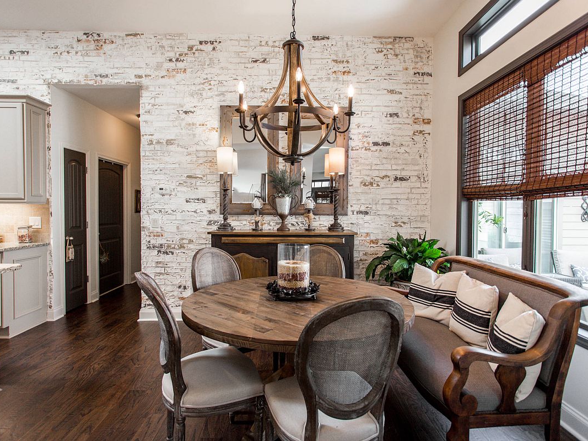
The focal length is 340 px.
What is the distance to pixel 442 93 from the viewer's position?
3745mm

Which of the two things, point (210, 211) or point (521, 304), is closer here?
point (521, 304)

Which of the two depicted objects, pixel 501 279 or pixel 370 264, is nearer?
pixel 501 279

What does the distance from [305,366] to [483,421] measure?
1004mm

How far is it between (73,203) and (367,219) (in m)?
3.79

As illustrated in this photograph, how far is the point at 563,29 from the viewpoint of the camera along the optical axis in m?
2.08

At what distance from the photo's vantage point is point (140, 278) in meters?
1.54

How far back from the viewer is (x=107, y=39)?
3.93m

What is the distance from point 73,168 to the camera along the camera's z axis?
4468mm

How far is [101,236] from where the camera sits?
522 centimetres

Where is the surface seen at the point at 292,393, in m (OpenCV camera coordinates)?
(-0.01, 0.75, 1.49)

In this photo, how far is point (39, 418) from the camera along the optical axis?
209cm

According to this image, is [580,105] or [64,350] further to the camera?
[64,350]

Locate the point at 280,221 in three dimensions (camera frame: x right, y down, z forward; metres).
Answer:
(-0.16, 0.01, 4.05)

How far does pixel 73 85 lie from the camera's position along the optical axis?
3.96 metres

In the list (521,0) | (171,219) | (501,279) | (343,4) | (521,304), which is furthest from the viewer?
(171,219)

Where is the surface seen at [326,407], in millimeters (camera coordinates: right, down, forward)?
(118, 682, 1255)

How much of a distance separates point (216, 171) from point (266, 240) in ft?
3.66

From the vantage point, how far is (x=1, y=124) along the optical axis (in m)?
3.58

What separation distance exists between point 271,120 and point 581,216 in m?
2.93

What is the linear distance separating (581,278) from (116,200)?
234 inches

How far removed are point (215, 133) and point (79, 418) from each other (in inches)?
117

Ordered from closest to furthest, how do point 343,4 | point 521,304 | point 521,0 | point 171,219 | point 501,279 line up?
point 521,304 → point 501,279 → point 521,0 → point 343,4 → point 171,219
